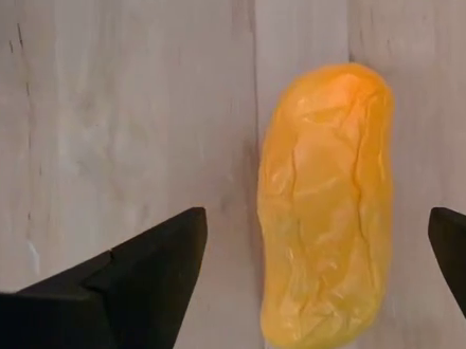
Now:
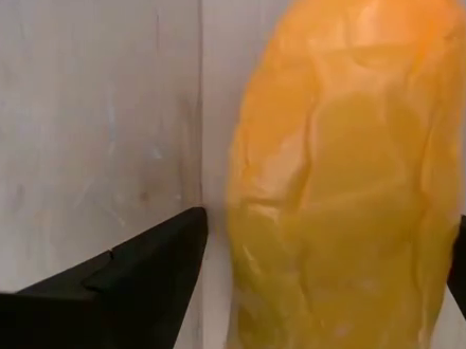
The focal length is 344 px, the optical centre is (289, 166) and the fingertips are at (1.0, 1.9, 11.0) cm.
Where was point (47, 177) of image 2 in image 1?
[162, 198]
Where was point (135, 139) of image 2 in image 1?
[217, 169]
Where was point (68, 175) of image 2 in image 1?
[175, 195]
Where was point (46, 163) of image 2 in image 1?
[161, 189]
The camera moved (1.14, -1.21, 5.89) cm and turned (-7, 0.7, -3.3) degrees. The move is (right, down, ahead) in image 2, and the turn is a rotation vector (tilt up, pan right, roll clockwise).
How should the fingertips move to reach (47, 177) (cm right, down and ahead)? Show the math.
Match in image 1: (162, 198)
Lens distortion: small
Without the rotation = (162, 198) rotated by (7, -0.7, 3.3) degrees = (157, 148)
Parallax in x = 157 - 47 = 110 px
Pixels from centre = 157 - 289 = -132 px
Depth = (focal length × move right - pixels from centre × move ahead) / parallax = (344 × 1.14 - (-132) × 5.89) / 110 = (392.16 - (-777.48)) / 110 = 1169.64 / 110 = 10.6 cm
Right of the camera = (x - centre x) × depth / focal length = (47 - 289) × 10.6 / 344 = -7.5 cm
Down from the camera = (y - centre y) × depth / focal length = (177 - 166) × 10.6 / 344 = 0.3 cm
Offset = (right, down, depth) - fingertips = (-7.5, 0.3, 10.6) - (1.0, 1.9, 11.0) = (-8.5, -1.6, -0.4) cm
Would closing now pinch that exact spot? no
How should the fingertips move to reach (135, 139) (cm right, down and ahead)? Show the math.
Match in image 1: (217, 169)
Lens distortion: small
Without the rotation = (217, 169) rotated by (7, -0.7, 3.3) degrees = (213, 122)
Parallax in x = 213 - 135 = 78 px
Pixels from centre = 213 - 289 = -76 px
Depth = (focal length × move right - pixels from centre × move ahead) / parallax = (344 × 1.14 - (-76) × 5.89) / 78 = (392.16 - (-447.64)) / 78 = 839.8 / 78 = 10.8 cm
Right of the camera = (x - centre x) × depth / focal length = (135 - 289) × 10.8 / 344 = -4.8 cm
Down from the camera = (y - centre y) × depth / focal length = (139 - 166) × 10.8 / 344 = -0.8 cm
Offset = (right, down, depth) - fingertips = (-4.8, -0.8, 10.8) - (1.0, 1.9, 11.0) = (-5.8, -2.7, -0.2) cm
Would closing now pinch that exact spot? no
